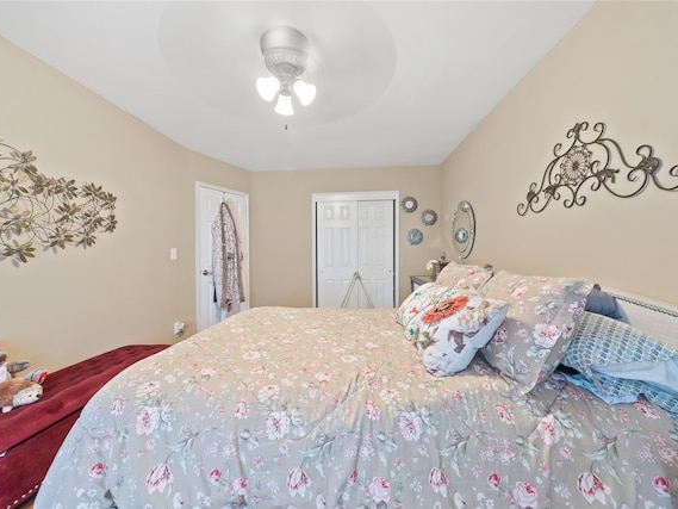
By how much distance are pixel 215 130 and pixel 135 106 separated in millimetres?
607

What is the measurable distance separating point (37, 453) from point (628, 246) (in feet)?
9.00

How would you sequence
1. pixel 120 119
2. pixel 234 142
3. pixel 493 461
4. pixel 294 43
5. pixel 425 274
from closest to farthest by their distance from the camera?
pixel 493 461, pixel 294 43, pixel 120 119, pixel 234 142, pixel 425 274

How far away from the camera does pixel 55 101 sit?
5.28ft

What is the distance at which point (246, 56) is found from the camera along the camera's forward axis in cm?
148

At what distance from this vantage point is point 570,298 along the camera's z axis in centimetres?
95

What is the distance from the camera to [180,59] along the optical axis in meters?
1.51

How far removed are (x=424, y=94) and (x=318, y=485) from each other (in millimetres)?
2301

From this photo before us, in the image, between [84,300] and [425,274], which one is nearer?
[84,300]

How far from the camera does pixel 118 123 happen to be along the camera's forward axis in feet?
6.70

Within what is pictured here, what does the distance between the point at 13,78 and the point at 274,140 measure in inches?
68.4

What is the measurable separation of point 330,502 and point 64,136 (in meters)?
2.53

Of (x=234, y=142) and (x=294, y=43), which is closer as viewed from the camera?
(x=294, y=43)

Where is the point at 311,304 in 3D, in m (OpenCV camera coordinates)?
(-0.42, 0.74, 3.78)

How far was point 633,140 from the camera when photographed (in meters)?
1.06

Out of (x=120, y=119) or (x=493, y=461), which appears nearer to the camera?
(x=493, y=461)

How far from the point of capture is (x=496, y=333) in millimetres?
1030

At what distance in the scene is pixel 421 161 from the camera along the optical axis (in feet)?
11.3

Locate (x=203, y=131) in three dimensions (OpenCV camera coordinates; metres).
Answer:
(-1.33, -1.20, 2.47)

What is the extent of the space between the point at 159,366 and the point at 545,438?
1.42m

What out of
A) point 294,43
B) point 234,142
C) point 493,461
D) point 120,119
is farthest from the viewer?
point 234,142

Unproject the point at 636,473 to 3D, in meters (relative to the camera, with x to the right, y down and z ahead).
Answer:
(0.85, 0.63, 0.75)

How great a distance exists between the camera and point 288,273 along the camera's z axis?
3820 millimetres
